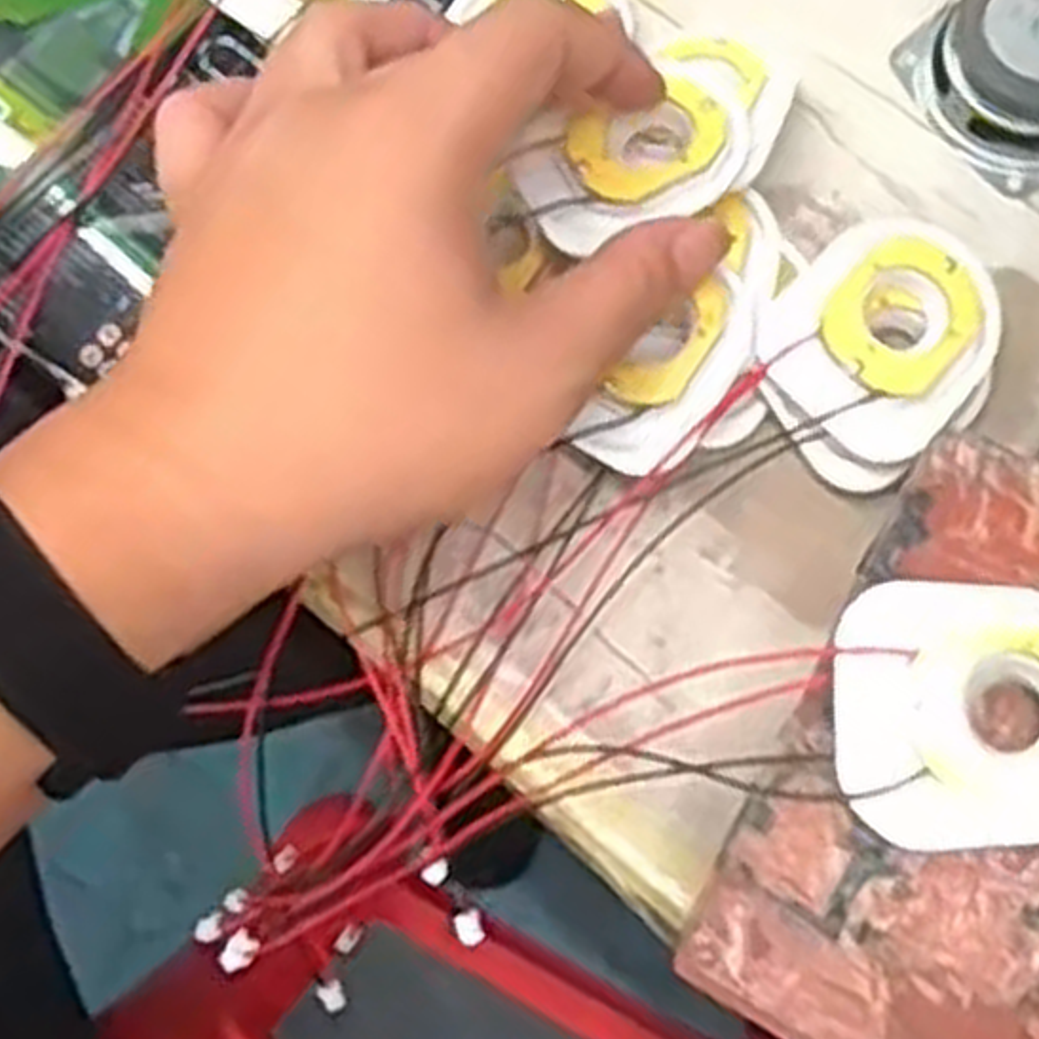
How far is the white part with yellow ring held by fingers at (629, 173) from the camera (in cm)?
37.6
